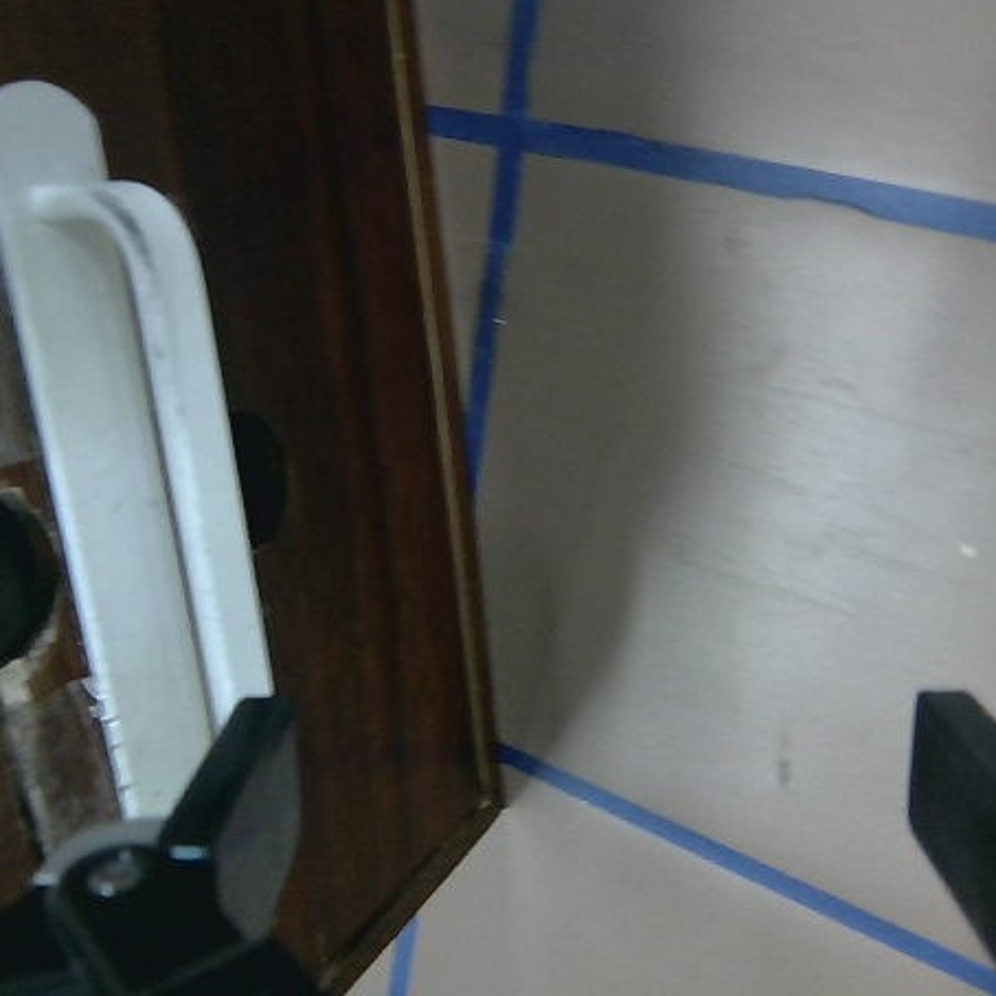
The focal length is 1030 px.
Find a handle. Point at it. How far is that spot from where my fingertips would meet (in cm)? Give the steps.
Where the fingertips would meet: at (600, 715), depth ≈ 15.9 cm
Handle: at (106, 292), depth ≈ 22.3 cm
Ahead = object depth - fingertip depth = 22.3 - 15.9 = 6.4 cm
Right of the fingertips ≈ -10.3 cm
Down from the fingertips ≈ -7.6 cm
Distance = √(ahead² + right² + down²) = √(6.4² + (-10.3)² + (-7.6)²) = 14.3 cm
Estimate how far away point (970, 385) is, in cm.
29.1
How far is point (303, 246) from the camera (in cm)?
29.2
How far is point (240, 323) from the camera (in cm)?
27.1
